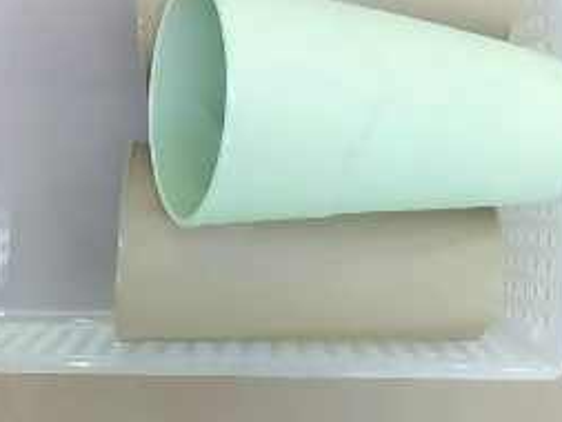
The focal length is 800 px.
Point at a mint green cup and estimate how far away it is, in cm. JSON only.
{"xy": [300, 105], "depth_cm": 25.4}
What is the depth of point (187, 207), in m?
0.287
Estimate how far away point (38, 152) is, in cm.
38.9
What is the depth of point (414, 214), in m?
0.320
